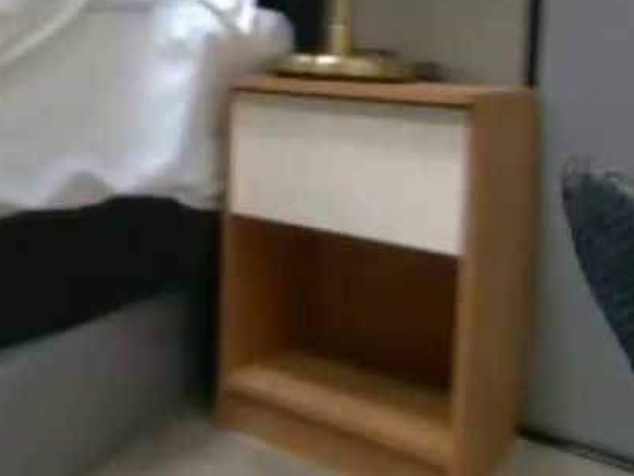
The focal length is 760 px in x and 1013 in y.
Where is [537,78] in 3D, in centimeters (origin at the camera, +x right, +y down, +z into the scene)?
(33.1, -18.6, 124.5)

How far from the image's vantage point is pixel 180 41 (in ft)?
3.491

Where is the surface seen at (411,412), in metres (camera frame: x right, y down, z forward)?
(0.128, 0.189, 1.157)

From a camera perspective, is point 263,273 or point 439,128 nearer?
point 439,128

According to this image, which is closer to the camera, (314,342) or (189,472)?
(189,472)

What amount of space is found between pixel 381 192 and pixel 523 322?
354 millimetres

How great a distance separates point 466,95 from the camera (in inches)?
38.40

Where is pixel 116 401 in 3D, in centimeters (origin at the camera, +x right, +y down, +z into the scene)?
(-29.8, 18.2, 109.8)

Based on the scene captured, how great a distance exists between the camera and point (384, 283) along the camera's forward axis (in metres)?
1.355

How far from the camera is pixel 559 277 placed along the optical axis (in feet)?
4.133

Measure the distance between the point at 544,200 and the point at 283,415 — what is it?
0.476 m

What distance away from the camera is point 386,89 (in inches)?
40.33

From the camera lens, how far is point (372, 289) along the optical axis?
1.364m

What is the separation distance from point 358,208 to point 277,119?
0.514 ft

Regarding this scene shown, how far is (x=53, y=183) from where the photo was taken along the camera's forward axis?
877 millimetres

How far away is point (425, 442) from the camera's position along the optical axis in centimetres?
108.1

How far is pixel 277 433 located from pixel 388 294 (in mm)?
289

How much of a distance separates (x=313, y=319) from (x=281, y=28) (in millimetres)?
401

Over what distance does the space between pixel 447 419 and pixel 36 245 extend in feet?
1.988

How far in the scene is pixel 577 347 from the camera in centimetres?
125.9
